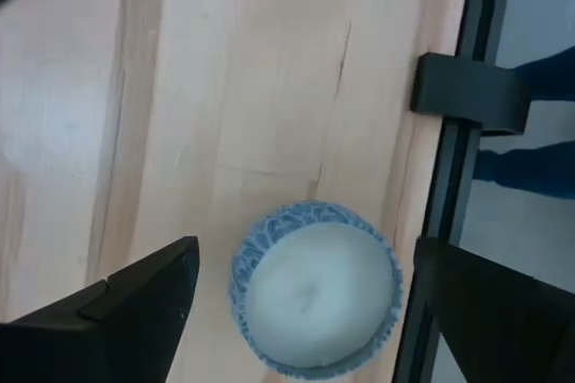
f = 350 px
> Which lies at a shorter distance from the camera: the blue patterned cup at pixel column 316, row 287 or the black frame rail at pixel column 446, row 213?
blue patterned cup
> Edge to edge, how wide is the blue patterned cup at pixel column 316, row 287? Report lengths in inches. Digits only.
2.5
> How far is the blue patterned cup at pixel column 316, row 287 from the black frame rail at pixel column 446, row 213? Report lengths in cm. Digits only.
9.2
